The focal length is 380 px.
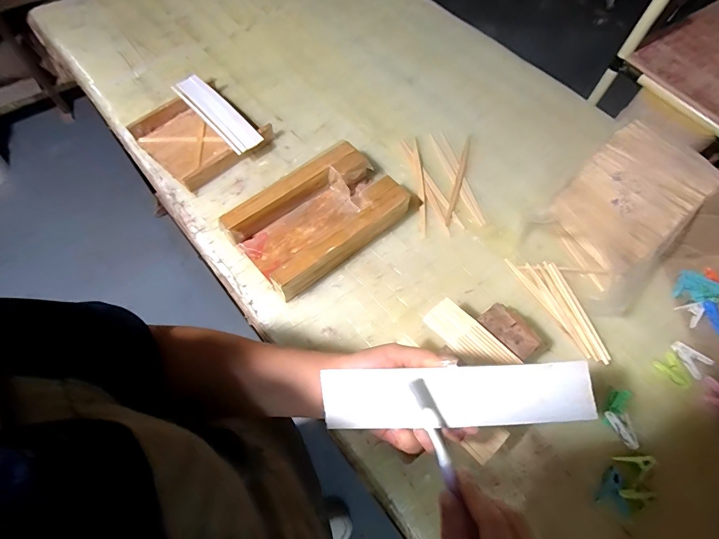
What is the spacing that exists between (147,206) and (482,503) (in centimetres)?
183.8

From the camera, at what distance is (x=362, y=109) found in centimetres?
81.5

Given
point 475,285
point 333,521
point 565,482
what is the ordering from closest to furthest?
point 565,482 < point 475,285 < point 333,521

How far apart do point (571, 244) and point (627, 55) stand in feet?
1.783

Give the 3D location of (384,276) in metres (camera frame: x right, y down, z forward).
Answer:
(0.042, 0.012, 0.648)

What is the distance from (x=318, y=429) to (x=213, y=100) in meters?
1.020

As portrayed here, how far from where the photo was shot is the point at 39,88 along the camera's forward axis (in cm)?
185.9

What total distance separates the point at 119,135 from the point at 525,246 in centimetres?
82.1

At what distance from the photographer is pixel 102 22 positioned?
3.203ft

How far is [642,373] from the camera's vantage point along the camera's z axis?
0.582 meters

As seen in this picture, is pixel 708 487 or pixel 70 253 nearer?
pixel 708 487

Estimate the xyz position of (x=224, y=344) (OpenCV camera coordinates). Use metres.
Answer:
(-0.130, 0.073, 0.368)

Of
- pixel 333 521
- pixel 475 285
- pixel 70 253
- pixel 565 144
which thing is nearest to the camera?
pixel 475 285

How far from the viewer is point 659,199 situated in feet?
2.013

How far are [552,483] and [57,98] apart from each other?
250.8cm

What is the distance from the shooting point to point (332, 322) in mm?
602

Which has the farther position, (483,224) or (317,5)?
(317,5)

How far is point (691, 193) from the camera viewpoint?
60.5 centimetres

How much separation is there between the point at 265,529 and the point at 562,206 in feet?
2.171

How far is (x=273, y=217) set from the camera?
66.4cm

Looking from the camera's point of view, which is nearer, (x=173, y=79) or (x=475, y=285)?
(x=475, y=285)

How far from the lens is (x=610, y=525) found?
0.489m

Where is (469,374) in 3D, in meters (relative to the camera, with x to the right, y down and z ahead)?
(0.099, 0.094, 0.342)
